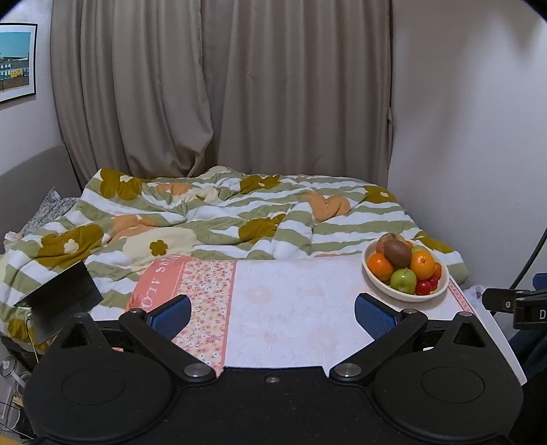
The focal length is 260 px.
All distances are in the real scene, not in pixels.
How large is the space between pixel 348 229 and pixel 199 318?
0.758 m

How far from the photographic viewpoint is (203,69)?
1190 mm

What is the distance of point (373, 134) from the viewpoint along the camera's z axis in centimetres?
145.6

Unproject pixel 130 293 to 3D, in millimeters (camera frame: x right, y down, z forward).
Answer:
(-446, 171, 695)

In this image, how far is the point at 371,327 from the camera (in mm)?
114

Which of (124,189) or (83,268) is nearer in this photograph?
(83,268)

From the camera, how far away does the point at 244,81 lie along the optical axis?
127.4 cm

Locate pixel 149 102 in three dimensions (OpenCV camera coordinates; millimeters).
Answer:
(-697, -768, 1169)

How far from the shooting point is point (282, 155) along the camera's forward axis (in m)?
1.564

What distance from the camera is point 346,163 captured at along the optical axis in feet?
5.344

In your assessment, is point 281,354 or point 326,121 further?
point 326,121

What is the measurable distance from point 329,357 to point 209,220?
0.794 metres

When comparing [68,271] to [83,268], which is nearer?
[68,271]

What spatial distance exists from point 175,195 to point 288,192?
55.1 centimetres

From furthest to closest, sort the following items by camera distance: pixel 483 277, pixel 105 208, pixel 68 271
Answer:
pixel 105 208 > pixel 483 277 > pixel 68 271

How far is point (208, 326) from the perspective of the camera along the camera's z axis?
395 millimetres

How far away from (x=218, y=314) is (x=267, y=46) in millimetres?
1402

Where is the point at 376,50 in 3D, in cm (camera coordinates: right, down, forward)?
(62.0, -112.9, 112.8)

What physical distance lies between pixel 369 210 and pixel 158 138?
1212mm

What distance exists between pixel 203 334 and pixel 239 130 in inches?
51.90

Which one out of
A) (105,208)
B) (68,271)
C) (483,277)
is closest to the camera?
(68,271)

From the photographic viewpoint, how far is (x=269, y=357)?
1.143 feet

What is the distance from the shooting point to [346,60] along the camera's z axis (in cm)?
121.8
